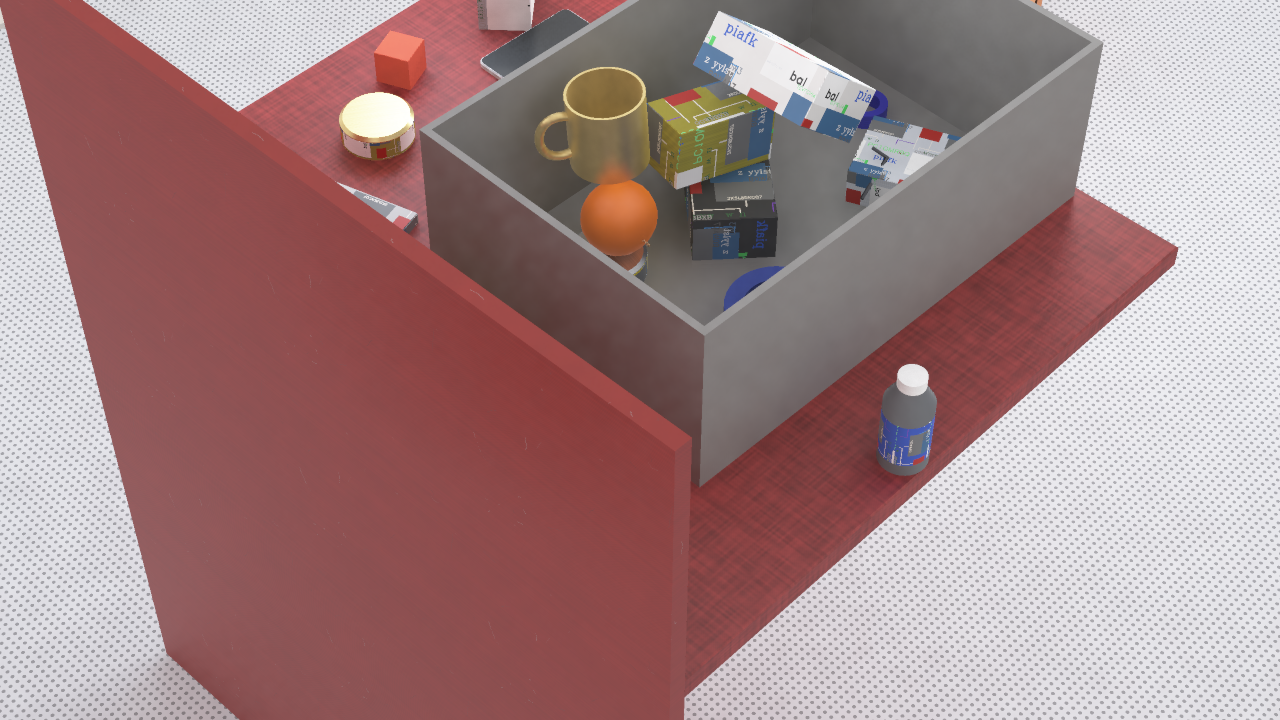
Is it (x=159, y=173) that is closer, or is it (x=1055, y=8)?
(x=159, y=173)

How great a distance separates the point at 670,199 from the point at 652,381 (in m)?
0.379

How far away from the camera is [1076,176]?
2.541 m

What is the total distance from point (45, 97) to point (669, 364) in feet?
2.366

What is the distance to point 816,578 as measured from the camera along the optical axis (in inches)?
87.86

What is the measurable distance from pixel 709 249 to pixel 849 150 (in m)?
0.242

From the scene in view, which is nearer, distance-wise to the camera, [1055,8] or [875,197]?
[875,197]

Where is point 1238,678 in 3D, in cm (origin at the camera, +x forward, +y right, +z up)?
(312.8, 81.6, -43.4)

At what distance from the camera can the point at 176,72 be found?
84.61 inches

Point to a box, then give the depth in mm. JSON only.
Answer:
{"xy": [784, 77], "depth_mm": 2338}

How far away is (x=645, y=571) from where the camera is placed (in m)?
1.988

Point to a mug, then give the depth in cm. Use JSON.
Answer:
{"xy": [602, 126], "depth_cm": 234.4}

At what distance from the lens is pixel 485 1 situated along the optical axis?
2726 mm

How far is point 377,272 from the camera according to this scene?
2042 millimetres

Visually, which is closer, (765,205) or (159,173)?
(159,173)

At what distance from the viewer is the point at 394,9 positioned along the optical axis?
4098mm

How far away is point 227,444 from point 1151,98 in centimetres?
200.6

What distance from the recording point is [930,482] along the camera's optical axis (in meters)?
3.361

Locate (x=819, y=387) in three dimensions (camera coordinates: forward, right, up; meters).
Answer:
(2.355, 0.184, -0.028)
